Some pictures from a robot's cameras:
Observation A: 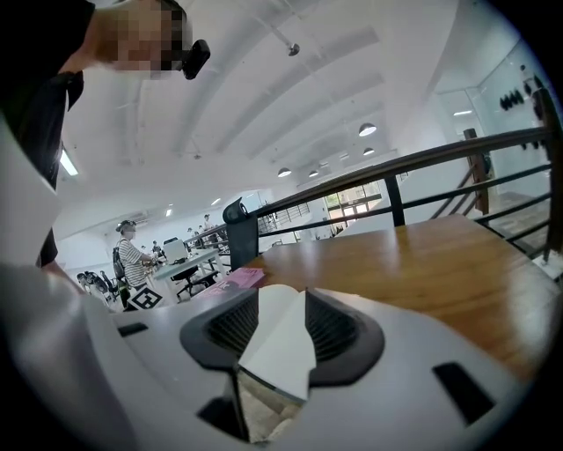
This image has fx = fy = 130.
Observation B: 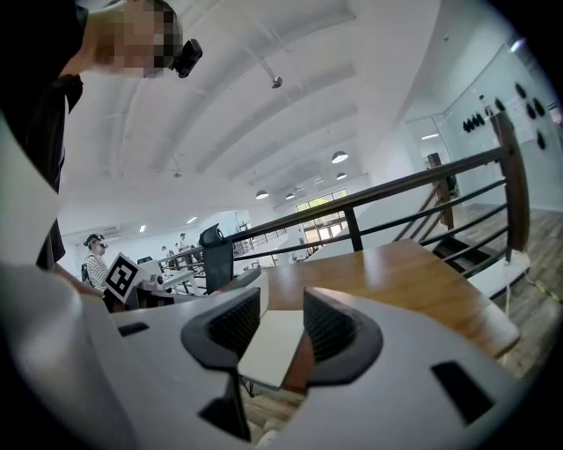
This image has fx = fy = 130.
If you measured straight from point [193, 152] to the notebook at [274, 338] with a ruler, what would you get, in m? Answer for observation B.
4.51 m
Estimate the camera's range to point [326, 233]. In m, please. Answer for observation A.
7.54 m
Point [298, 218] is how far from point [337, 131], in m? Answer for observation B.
4.77 m
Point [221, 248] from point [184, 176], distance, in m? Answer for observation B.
4.46 m
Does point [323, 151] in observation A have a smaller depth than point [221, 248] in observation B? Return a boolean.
False
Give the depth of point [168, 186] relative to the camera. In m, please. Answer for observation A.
3.97 m
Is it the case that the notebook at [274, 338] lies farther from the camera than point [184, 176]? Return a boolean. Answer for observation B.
False
